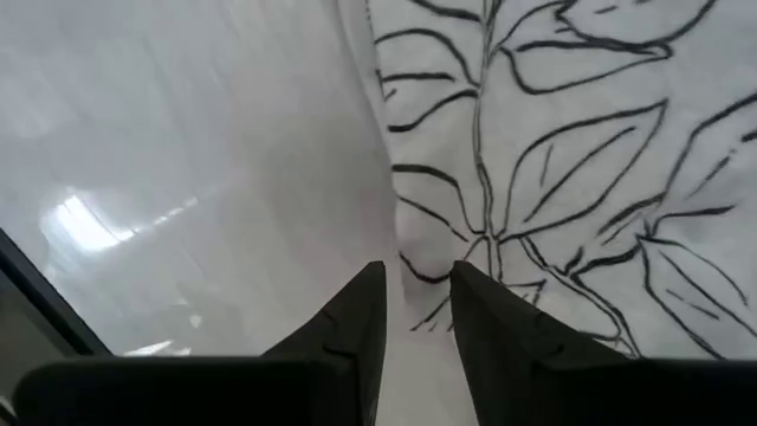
Q: Find the gripper displacement, left-right and up-down in the camera view, that aligns it with the leaf-print cloth at 571,104. Give it in mm.
A: right: 42 millimeters, up: 47 millimeters
Q: How much distance separates the camera from the leaf-print cloth at 571,104 (mm)?
A: about 105 millimeters
